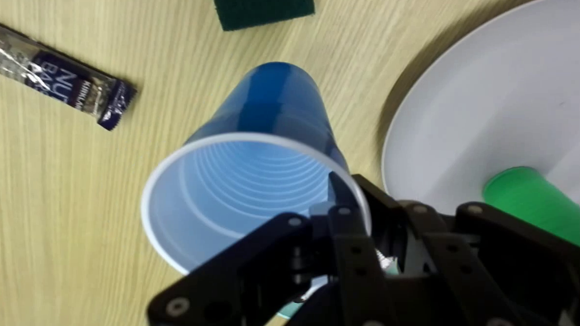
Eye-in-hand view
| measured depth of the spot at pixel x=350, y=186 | 5.4 in |
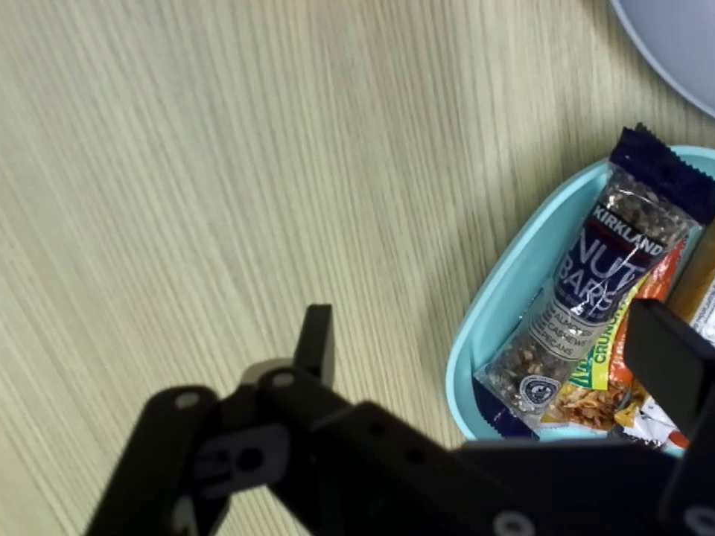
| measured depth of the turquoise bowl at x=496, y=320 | 11.2 in |
